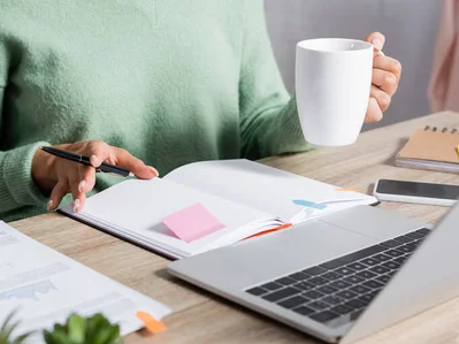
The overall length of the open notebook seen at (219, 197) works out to 1.1 feet.
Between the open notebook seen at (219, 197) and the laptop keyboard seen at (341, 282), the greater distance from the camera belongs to the open notebook.
